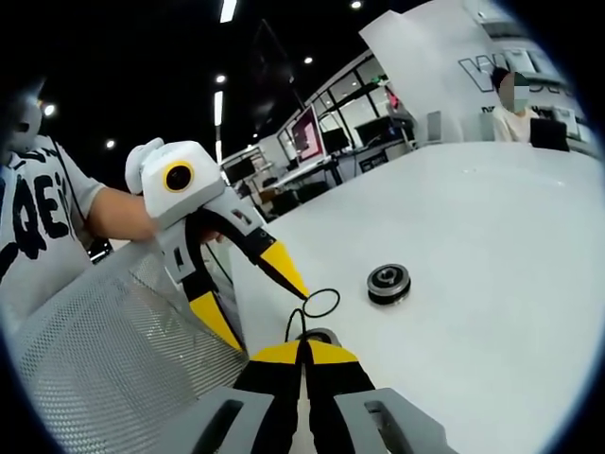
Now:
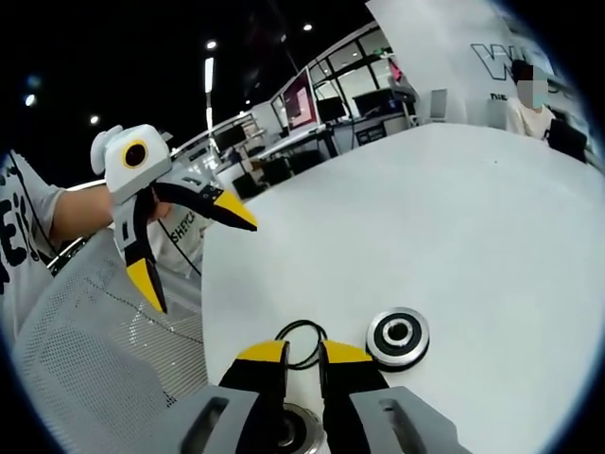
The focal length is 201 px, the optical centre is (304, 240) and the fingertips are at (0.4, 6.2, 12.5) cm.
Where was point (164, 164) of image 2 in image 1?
[215, 187]
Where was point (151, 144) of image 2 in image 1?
[199, 165]
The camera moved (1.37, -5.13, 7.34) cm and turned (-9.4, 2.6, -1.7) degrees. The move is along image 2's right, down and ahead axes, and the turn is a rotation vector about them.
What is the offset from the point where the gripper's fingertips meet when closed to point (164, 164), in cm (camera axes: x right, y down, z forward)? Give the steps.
Same point in image 1: (215, 187)
Lens distortion: too large to triangulate
Estimated depth ≈ 16.3 cm
Right of the camera ≈ -14.8 cm
Down from the camera ≈ -8.1 cm
From the fingertips = (right, down, depth) - fingertips = (-14.8, -8.1, 16.3) - (0.4, 6.2, 12.5) = (-15.2, -14.3, 3.8) cm
Would the fingertips close on that exact spot? no
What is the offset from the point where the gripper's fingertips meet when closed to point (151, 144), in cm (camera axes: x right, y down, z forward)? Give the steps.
Same point in image 1: (199, 165)
Lens distortion: too large to triangulate
Estimated depth ≈ 13.6 cm
Right of the camera ≈ -14.9 cm
Down from the camera ≈ -9.4 cm
From the fingertips = (right, down, depth) - fingertips = (-14.9, -9.4, 13.6) - (0.4, 6.2, 12.5) = (-15.3, -15.6, 1.1) cm
Would the fingertips close on that exact spot? no
